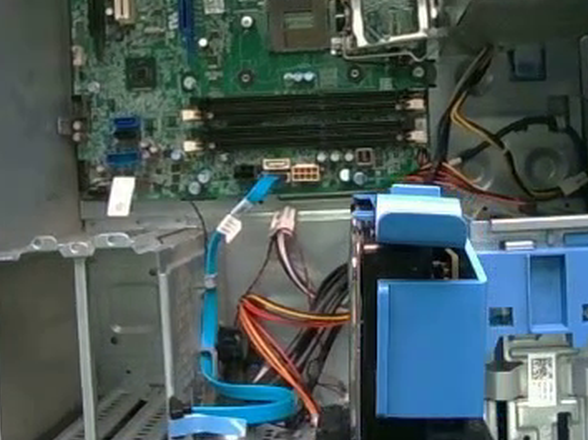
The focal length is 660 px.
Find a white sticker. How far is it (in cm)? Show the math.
Location: (539, 364)
Edge pixels: (542, 354), (542, 405)
Size in pixels = 405 - 354 = 51 px
True size ~ 2.5 cm
Depth = focal length * true size / size in pixels = 660 * 2.5 / 51 = 32.4 cm
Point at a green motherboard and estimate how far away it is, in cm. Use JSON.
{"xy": [215, 82], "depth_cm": 44.9}
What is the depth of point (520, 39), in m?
0.41
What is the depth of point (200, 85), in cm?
44.9
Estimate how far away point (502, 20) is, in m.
0.36
